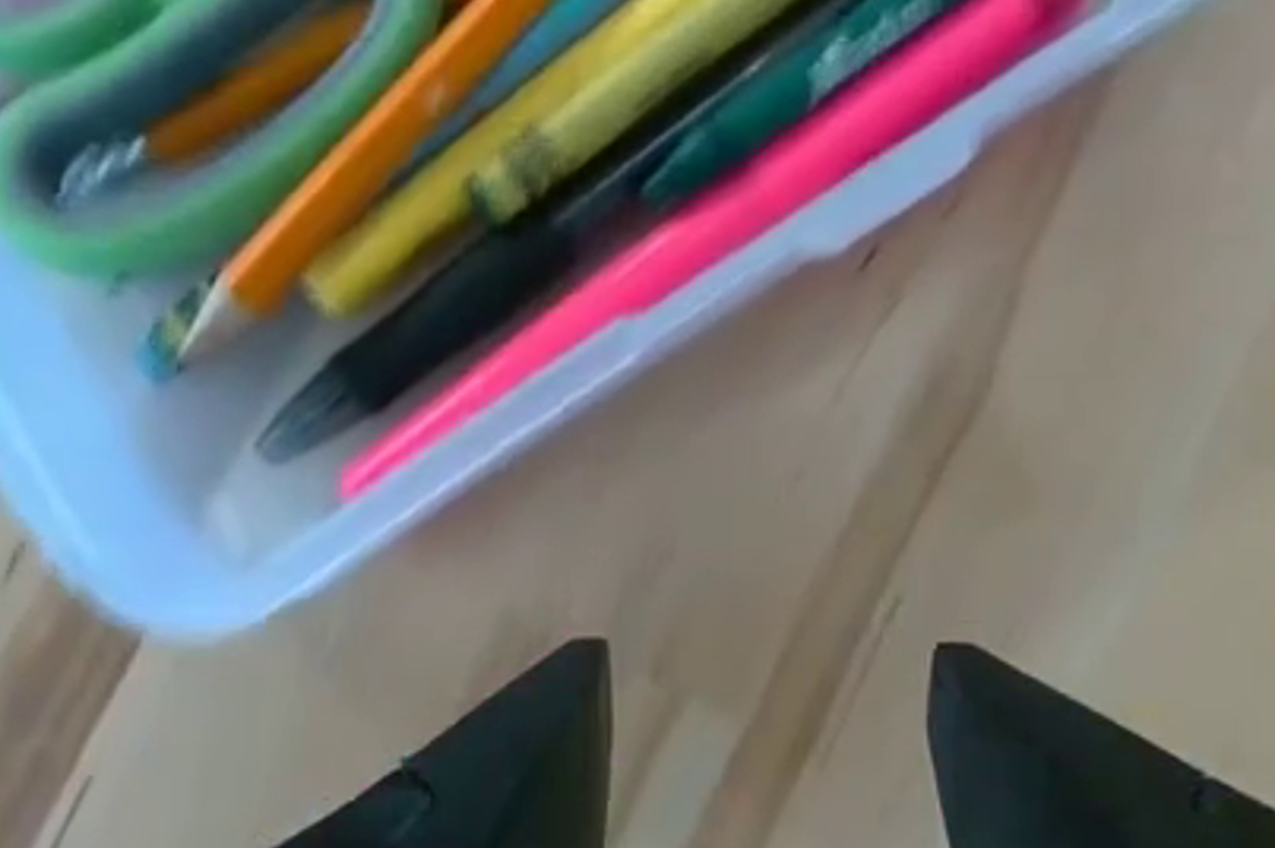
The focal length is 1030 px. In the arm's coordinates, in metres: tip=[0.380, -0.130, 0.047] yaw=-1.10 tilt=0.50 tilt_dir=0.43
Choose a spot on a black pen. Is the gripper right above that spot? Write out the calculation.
Black pen: at (590, 219)
Going straight down, the gripper lands at: (750, 690)
Gap right in the image ≈ -0.024 m
Gap up in the image ≈ 0.070 m
Image right, in the arm's axes = (cos(yaw), sin(yaw)) = (cos(-1.10), sin(-1.10)) = (0.454, -0.891)
Image up, in the arm's axes = (-sin(yaw), cos(yaw)) = (0.891, 0.454)
Move = gap right × image right + gap up × image up = -0.024 × (0.454, -0.891) + 0.070 × (0.891, 0.454) = (0.051, 0.053) m
Target = tip + move = (0.380, -0.130) + (0.051, 0.053) = (0.431, -0.077) m
Distance to move = √(0.051² + 0.053²) = 0.074 m
Lined up (within 0.02 m)? 0.074 ≥ 0.02, so no
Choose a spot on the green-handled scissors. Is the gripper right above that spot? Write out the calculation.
Green-handled scissors: at (181, 4)
Going straight down, the gripper lands at: (750, 690)
Gap right in the image ≈ -0.084 m
Gap up in the image ≈ 0.100 m
Image right, in the arm's axes = (cos(yaw), sin(yaw)) = (cos(-1.10), sin(-1.10)) = (0.454, -0.891)
Image up, in the arm's axes = (-sin(yaw), cos(yaw)) = (0.891, 0.454)
Move = gap right × image right + gap up × image up = -0.084 × (0.454, -0.891) + 0.100 × (0.891, 0.454) = (0.051, 0.120) m
Target = tip + move = (0.380, -0.130) + (0.051, 0.120) = (0.431, -0.010) m
Distance to move = √(0.051² + 0.120²) = 0.130 m
Lined up (within 0.02 m)? 0.130 ≥ 0.02, so no
